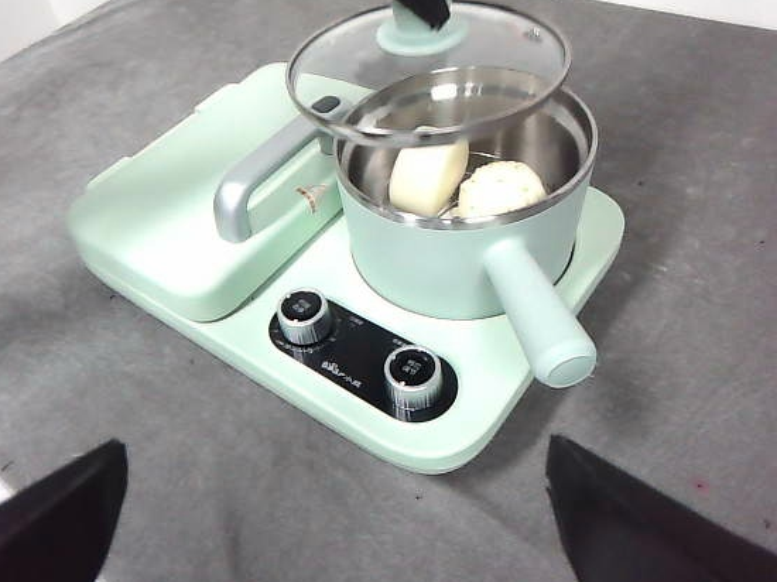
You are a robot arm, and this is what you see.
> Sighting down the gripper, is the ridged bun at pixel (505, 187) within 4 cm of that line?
no
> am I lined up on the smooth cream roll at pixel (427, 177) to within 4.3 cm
no
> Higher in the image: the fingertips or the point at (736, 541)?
the fingertips
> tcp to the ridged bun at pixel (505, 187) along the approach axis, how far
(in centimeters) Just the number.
28.1
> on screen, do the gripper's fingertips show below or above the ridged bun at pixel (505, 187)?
below
